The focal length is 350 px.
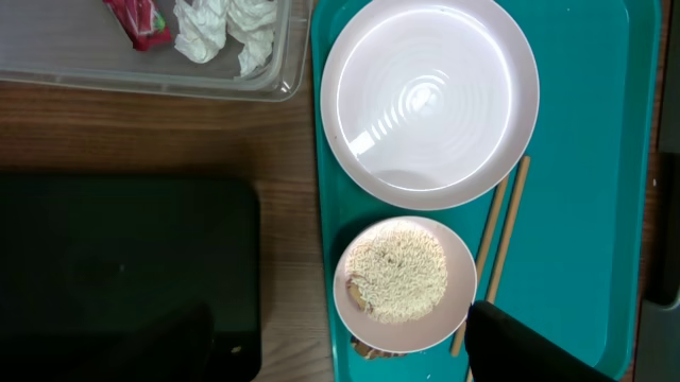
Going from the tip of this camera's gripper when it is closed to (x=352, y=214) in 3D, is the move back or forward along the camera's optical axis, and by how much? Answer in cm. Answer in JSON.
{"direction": "forward", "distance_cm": 22.2}

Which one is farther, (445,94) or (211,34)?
(445,94)

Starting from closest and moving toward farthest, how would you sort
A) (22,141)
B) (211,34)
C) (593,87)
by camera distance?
(211,34) < (22,141) < (593,87)

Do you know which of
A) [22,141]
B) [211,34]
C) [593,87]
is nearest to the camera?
[211,34]

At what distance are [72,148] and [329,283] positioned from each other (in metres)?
0.255

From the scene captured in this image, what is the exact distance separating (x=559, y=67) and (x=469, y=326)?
0.307 m

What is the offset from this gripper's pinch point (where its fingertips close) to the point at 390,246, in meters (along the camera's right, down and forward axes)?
(0.046, 0.016, 0.217)

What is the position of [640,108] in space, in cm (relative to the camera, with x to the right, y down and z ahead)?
(27.3, -7.6, 31.2)

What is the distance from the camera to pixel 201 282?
31.6 cm

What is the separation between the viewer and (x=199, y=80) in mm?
289

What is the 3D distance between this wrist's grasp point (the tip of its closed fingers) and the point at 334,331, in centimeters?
25.3

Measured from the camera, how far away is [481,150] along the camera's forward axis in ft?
1.017

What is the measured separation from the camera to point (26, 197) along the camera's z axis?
0.964 ft

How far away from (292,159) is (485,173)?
17.2 cm

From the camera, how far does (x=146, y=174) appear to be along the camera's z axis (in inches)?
11.89

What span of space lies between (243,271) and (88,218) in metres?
0.142

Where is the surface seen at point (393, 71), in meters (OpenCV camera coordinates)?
(0.045, -0.103, 0.294)

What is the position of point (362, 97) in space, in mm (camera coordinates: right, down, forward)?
(19, -82, 296)

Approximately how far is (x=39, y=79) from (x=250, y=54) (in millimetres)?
177

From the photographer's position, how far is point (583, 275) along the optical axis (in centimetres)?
34.4

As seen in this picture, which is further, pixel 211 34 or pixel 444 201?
pixel 444 201

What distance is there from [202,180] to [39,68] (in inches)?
6.18

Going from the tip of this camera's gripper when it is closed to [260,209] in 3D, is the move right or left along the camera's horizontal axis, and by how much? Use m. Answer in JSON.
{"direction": "left", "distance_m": 0.072}

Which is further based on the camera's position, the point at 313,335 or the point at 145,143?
the point at 313,335

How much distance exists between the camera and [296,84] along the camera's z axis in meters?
0.296

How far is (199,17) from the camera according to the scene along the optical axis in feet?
0.770

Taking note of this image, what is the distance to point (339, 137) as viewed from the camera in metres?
0.295
